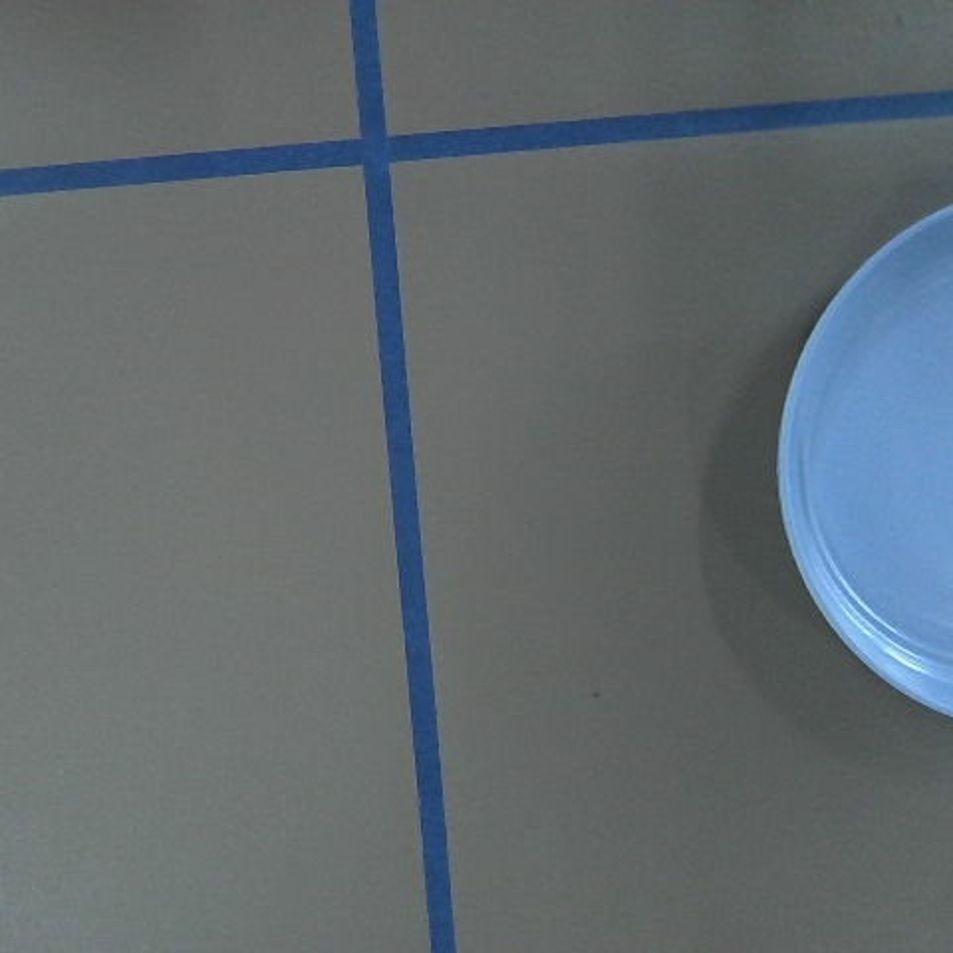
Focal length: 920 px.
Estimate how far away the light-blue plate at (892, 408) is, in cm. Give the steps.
Real span ≈ 16.4 cm
Edge pixels: (889, 243), (889, 681)
Span in pixels = 681 − 243 = 438 px
Distance = focal length × real span / span in pixels = 920 × 16.4 / 438 = 34.4 cm
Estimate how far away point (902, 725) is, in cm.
36.8
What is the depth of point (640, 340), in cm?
35.8
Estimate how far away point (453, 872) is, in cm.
36.9
